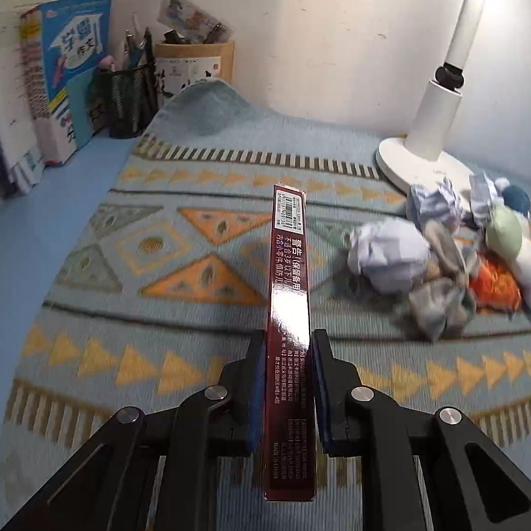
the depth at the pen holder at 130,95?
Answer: 10.8 inches.
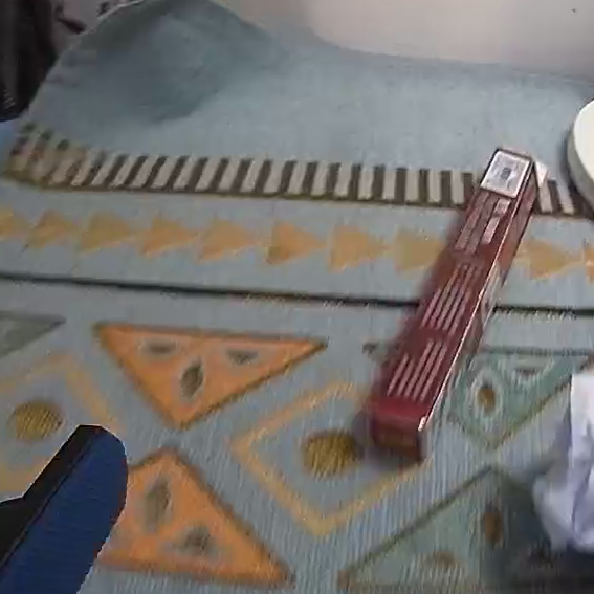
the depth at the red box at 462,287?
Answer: 8.7 inches.
